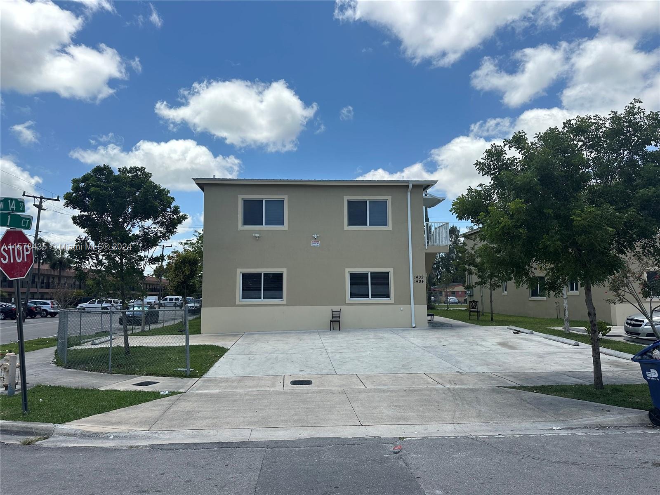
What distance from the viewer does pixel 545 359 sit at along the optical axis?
1236 cm

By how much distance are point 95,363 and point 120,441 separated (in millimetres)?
6351

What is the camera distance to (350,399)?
27.4ft

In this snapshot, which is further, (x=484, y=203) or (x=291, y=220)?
(x=291, y=220)

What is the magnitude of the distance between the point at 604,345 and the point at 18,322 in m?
15.8

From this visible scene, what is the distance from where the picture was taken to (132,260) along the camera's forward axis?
13.3 m

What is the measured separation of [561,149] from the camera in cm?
889

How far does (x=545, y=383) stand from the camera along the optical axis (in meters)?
9.63

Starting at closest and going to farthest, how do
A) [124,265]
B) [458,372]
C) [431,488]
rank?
[431,488] → [458,372] → [124,265]

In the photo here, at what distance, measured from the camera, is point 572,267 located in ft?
28.1

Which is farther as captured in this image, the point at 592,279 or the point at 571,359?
the point at 571,359

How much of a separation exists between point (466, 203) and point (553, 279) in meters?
2.44

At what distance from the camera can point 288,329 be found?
1803 cm

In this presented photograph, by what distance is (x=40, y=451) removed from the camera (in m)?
5.87

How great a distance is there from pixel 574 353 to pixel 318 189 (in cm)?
1092

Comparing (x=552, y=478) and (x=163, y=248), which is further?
(x=163, y=248)

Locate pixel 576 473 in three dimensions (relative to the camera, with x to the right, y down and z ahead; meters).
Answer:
(2.75, 2.52, 5.02)

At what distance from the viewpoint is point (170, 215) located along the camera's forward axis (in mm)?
14047

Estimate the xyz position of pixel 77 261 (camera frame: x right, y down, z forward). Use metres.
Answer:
(-7.36, 0.40, 13.12)

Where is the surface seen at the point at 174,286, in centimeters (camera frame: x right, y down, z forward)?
(-946, 240, 2741)

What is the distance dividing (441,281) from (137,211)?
42.4 m

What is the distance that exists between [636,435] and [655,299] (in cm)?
1608

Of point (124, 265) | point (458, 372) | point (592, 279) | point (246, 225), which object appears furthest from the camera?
point (246, 225)
